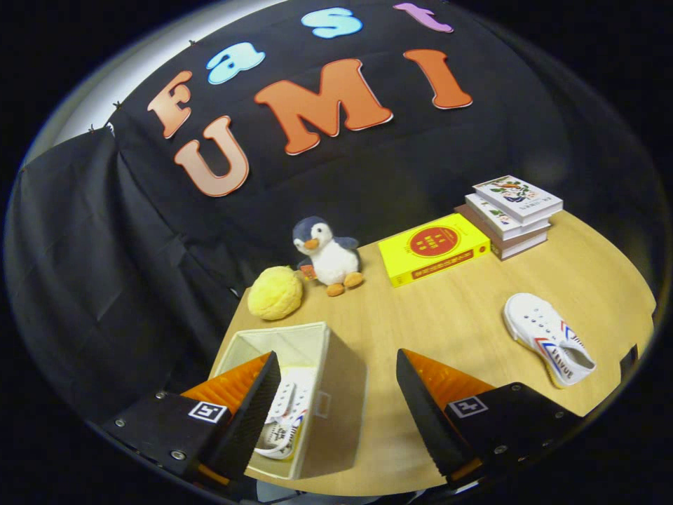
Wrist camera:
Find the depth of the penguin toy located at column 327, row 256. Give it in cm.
57.0 centimetres
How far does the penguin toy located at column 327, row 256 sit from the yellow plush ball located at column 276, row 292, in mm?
167 millimetres
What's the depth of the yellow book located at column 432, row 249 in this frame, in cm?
53.3 centimetres
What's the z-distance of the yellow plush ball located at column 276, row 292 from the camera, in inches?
21.9 inches
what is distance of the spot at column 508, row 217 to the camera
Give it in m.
0.448 metres
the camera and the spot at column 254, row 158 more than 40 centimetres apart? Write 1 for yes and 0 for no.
1
